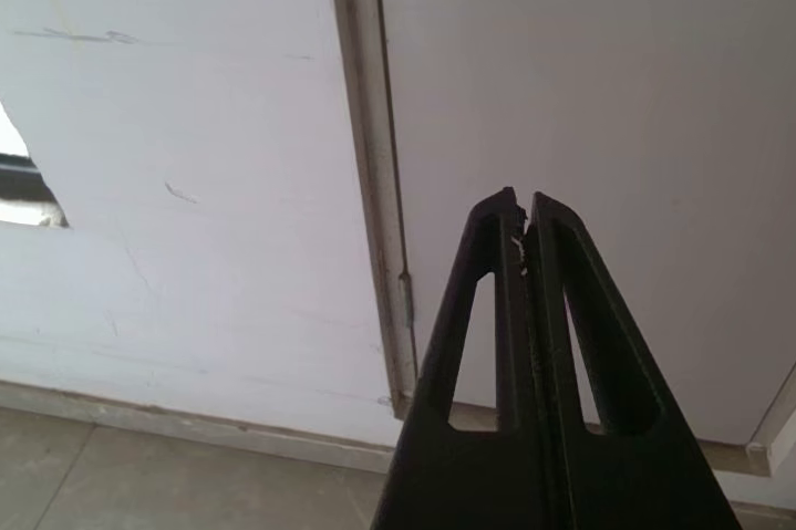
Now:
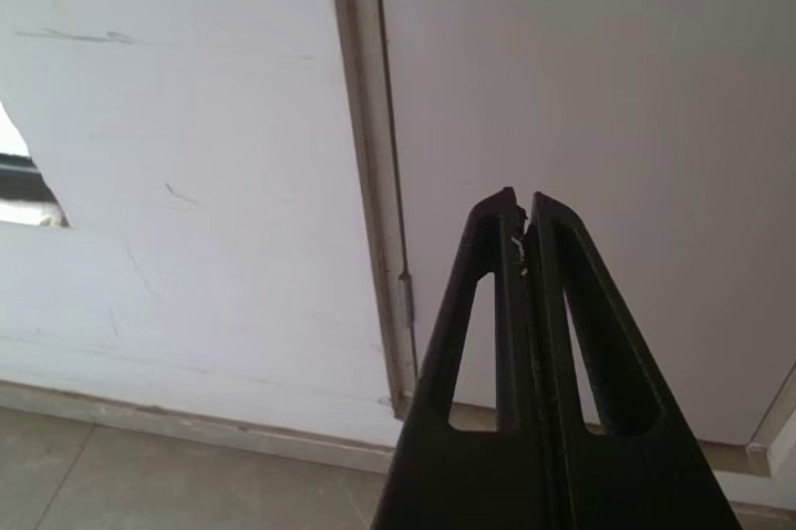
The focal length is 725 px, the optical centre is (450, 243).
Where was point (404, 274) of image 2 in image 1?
[404, 274]
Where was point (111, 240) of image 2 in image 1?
[110, 240]
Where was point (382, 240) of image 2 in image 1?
[382, 240]
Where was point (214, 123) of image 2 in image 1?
[213, 123]
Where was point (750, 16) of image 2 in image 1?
[749, 15]
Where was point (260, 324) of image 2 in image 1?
[260, 324]
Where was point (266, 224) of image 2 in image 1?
[265, 223]
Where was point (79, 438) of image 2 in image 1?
[78, 438]
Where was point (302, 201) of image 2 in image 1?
[302, 201]
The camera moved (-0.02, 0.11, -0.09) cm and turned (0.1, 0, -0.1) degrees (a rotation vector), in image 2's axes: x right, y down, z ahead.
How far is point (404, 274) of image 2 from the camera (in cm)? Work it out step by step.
In image 1: (404, 274)
Lens distortion: small
Corrected for the turn = (404, 274) rotated by (-0.1, 0, 0.1) degrees = (404, 275)
Shift in y = 275 - 274 = 1 px, too small to triangulate
Depth by eye ≈ 90.1 cm
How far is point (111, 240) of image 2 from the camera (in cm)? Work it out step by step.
In image 1: (110, 240)
Lens distortion: small
Corrected for the turn = (110, 240) rotated by (-0.1, 0, 0.1) degrees = (110, 241)
Shift in x = 110 - 111 = -1 px, too small to triangulate
Depth by eye ≈ 90.3 cm
